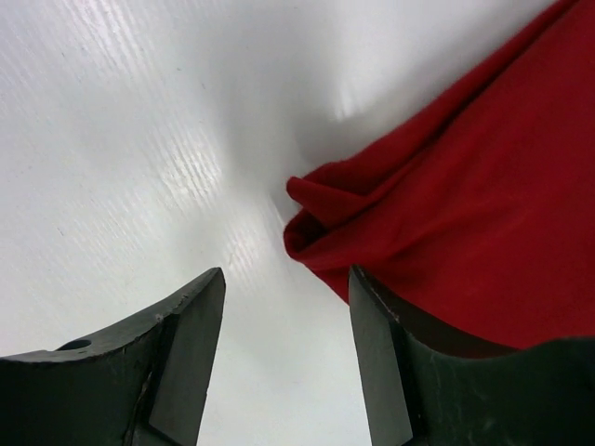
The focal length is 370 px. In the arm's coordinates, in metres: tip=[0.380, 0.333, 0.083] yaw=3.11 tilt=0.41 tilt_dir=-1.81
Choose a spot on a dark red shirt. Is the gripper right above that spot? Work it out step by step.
Dark red shirt: at (465, 214)
Spot straight below the gripper: (282, 232)
Error right in the picture ≈ 0.084 m
Error up in the picture ≈ 0.011 m
Picture right, in the arm's axes = (cos(yaw), sin(yaw)) = (cos(3.11), sin(3.11)) = (-1.000, 0.032)
Picture up, in the arm's axes = (-sin(yaw), cos(yaw)) = (-0.032, -1.000)
Move = error right × picture right + error up × picture up = 0.084 × (-1.000, 0.032) + 0.011 × (-0.032, -1.000) = (-0.084, -0.008) m
Goal = tip + move = (0.380, 0.333) + (-0.084, -0.008) = (0.296, 0.325) m
Length of the move = √((-0.084)² + (-0.008)²) = 0.084 m
Lined up (within 0.02 m)? 0.084 ≥ 0.02, so no
